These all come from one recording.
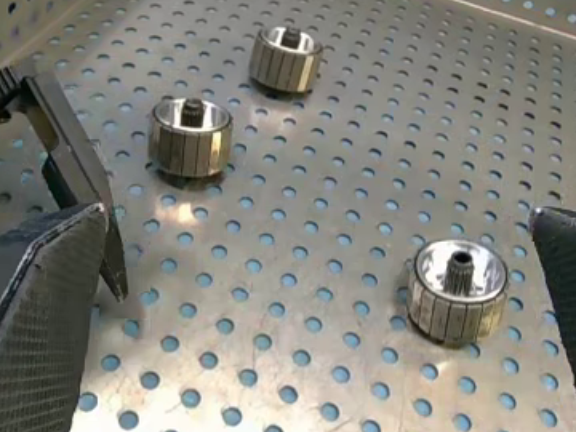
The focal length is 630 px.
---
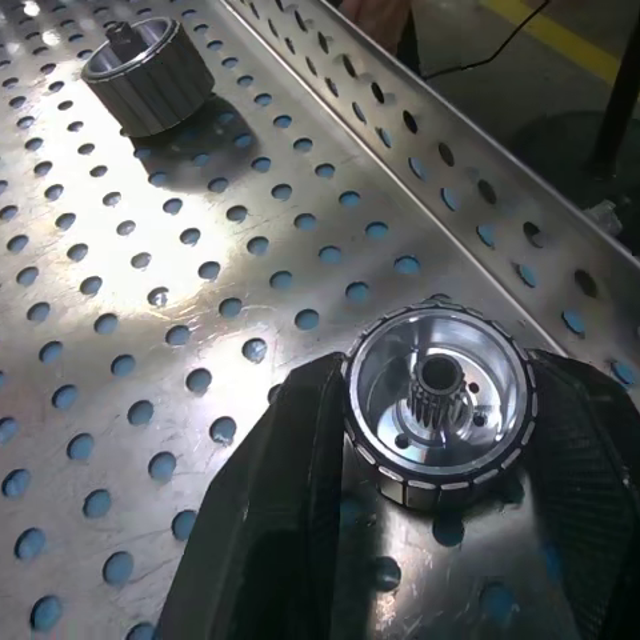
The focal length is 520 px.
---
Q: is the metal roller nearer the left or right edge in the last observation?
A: left
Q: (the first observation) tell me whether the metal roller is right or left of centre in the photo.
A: left
